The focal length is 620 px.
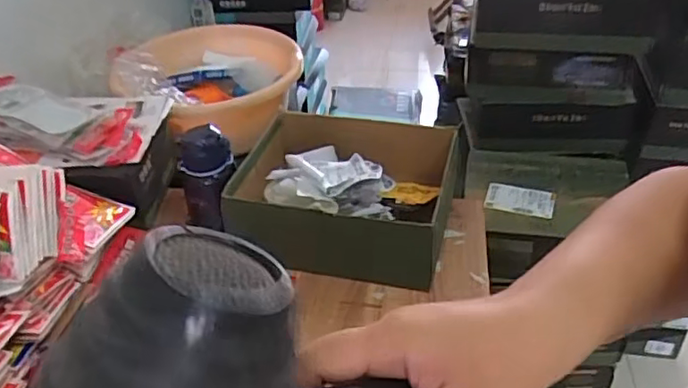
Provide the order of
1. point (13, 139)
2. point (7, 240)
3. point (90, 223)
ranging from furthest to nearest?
point (13, 139) → point (90, 223) → point (7, 240)

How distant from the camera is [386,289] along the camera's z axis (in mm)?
927

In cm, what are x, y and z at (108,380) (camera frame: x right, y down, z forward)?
(-6.5, 5.2, 17.2)

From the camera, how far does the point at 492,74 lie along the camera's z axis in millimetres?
1304

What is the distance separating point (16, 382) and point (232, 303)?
0.748 meters

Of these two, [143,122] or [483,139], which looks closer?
[143,122]

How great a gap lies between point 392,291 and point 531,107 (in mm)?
625

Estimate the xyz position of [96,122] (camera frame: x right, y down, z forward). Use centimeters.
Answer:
(-40.0, -11.5, 100.2)

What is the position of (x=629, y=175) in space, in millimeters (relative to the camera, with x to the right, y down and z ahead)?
(589, -38, 1274)

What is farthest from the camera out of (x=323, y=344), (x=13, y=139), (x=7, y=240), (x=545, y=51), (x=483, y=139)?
(x=483, y=139)

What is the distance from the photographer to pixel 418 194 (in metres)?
1.054

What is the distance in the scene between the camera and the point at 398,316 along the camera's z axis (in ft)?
0.917

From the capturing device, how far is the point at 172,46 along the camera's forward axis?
143.7 centimetres

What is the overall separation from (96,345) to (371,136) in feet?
2.994

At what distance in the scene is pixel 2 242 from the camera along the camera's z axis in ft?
2.442

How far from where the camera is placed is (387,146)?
1.083 meters

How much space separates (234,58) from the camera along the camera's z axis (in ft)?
4.926

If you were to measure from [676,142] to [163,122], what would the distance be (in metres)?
1.025

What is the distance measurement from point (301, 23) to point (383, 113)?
1.341 feet

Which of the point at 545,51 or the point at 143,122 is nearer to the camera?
the point at 143,122

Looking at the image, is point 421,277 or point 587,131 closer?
point 421,277

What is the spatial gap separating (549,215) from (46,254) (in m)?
0.889

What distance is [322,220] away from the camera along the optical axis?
884 millimetres
